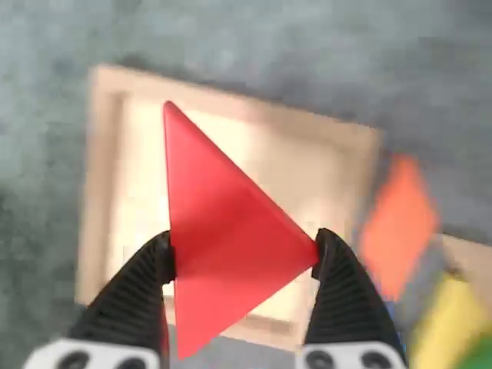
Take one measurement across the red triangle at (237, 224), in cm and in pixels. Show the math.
True span ≈ 3.9 cm
Edges: (171, 229), (292, 221)
Span in the image = √((292 − 171)² + (229 − 221)²) = 121 px
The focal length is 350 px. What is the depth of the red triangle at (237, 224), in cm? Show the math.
Distance = focal length × true span ÷ span in the image = 350 × 3.9 ÷ 121 = 11.3 cm
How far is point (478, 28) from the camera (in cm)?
14.3
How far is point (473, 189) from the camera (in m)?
0.163
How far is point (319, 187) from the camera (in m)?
0.163
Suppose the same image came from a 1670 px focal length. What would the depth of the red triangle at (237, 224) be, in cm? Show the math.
Distance = focal length × true span ÷ span in the image = 1670 × 3.9 ÷ 121 = 53.8 cm
